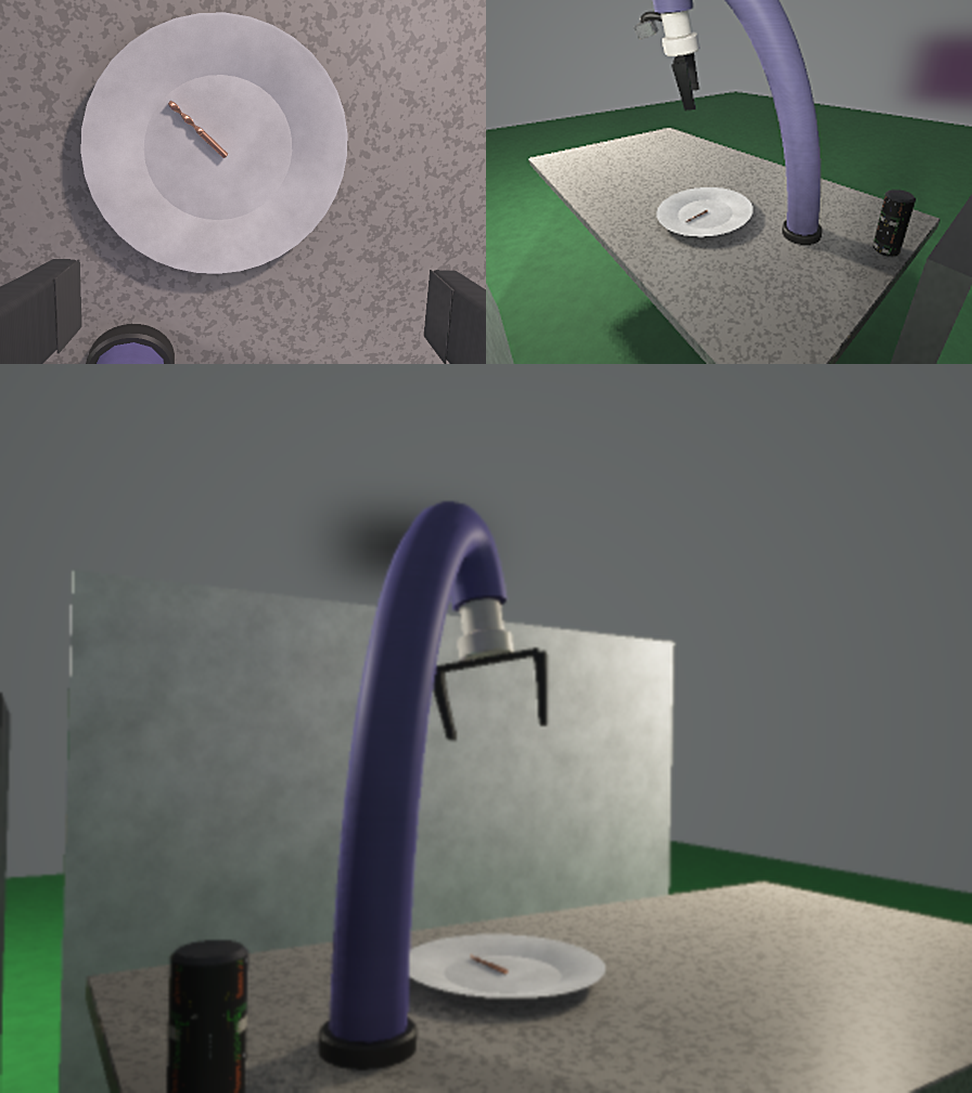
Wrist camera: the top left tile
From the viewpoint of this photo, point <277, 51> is 392 mm away.
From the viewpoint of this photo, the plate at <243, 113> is 413 mm away.
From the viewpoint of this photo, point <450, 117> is 447 mm away.
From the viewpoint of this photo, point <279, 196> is 439 mm away.
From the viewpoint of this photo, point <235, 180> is 430 mm away.
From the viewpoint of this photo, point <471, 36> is 426 mm away.
